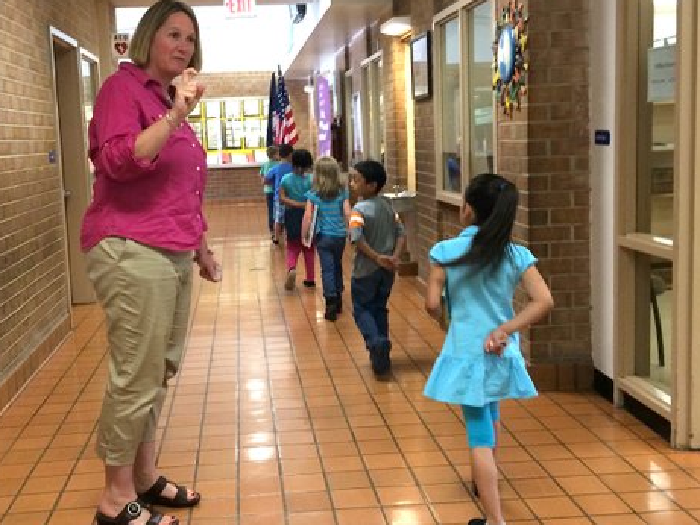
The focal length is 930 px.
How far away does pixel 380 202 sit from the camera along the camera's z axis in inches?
216

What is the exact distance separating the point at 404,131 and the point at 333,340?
347 centimetres

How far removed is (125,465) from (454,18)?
470 cm

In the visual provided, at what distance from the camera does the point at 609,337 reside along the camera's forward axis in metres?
4.62

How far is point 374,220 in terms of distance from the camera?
17.9 ft

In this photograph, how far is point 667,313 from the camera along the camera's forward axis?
13.6ft

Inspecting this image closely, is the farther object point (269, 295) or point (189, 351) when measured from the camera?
point (269, 295)

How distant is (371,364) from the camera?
217 inches

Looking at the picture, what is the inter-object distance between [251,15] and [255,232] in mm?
4581

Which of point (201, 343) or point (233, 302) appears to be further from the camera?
point (233, 302)

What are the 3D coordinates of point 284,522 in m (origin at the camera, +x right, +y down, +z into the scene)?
(-0.23, 0.92, 3.26)

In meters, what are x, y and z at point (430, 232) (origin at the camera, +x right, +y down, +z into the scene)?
(0.66, -0.24, 7.65)

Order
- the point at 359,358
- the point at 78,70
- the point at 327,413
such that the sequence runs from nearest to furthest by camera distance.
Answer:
1. the point at 327,413
2. the point at 359,358
3. the point at 78,70

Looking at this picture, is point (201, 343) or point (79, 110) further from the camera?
point (79, 110)

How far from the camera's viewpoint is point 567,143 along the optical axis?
15.4 ft

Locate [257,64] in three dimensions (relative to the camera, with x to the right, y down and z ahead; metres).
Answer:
(-2.05, -4.38, 20.45)

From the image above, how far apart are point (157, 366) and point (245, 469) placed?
0.95 m

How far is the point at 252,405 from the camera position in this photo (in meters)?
4.76

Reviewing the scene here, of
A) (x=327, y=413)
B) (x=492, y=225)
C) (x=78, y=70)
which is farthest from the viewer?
(x=78, y=70)

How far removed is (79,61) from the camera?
773 cm

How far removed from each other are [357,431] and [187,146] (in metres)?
1.78

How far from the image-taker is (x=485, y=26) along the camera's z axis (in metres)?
6.22

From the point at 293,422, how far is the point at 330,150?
1073 cm
